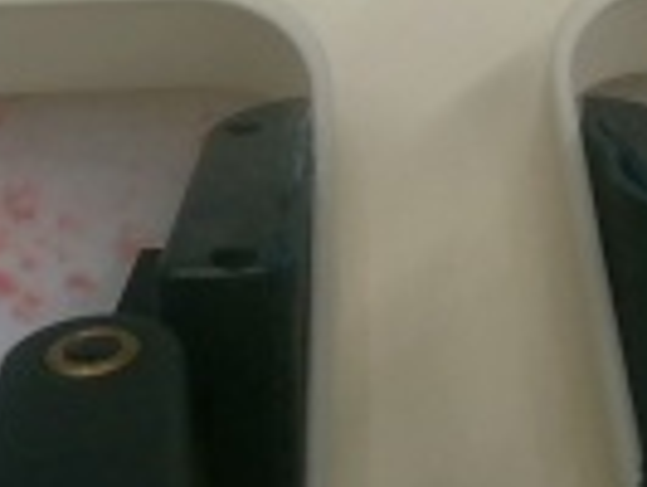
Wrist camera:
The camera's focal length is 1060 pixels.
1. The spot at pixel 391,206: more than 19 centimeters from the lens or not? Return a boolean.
False
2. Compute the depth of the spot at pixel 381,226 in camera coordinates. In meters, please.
0.110 meters
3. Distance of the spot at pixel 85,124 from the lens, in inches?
5.9 inches
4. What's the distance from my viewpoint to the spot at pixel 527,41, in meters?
0.121 meters
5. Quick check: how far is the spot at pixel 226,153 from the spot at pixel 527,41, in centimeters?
4.5 centimeters
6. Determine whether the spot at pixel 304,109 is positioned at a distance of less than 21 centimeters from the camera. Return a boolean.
True
